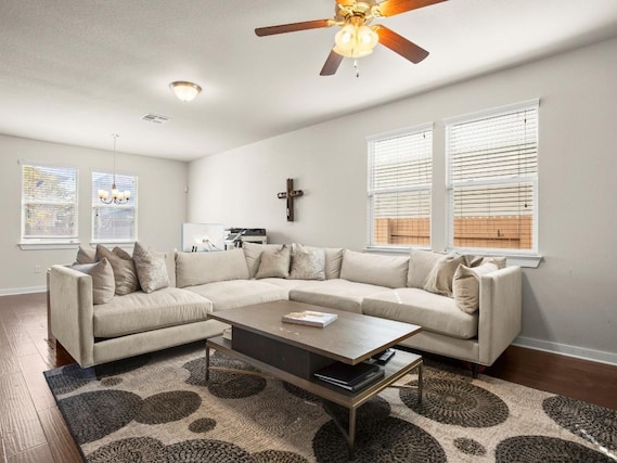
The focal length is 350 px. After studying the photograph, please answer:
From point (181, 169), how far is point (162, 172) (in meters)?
0.45

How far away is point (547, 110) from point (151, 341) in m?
3.92

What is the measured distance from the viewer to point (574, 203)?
3.07 meters

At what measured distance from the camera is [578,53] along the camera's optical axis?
3050 mm

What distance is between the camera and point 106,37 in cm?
271

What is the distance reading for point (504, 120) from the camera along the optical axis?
3.47 meters

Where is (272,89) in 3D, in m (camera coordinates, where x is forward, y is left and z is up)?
(3.80, 0.40, 1.55)

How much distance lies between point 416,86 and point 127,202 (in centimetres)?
576

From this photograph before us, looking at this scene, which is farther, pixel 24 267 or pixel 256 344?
pixel 24 267

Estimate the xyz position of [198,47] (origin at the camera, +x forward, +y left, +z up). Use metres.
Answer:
(2.88, 0.92, 1.54)

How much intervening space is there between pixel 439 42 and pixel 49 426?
12.4 feet

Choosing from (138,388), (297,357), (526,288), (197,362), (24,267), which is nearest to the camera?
(297,357)

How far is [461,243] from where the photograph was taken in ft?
12.3

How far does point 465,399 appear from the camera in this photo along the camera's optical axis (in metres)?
2.26

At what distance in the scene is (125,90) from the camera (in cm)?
375

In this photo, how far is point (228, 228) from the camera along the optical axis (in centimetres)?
650

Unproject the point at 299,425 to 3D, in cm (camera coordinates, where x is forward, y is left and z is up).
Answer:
(190, 5, -106)

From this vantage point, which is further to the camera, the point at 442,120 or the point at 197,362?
the point at 442,120

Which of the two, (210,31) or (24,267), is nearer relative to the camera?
(210,31)

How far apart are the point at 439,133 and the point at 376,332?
262 centimetres

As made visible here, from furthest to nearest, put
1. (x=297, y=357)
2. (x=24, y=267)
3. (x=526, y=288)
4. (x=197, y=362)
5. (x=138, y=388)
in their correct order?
1. (x=24, y=267)
2. (x=526, y=288)
3. (x=197, y=362)
4. (x=138, y=388)
5. (x=297, y=357)

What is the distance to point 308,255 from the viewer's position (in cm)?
430

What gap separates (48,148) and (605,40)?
752cm
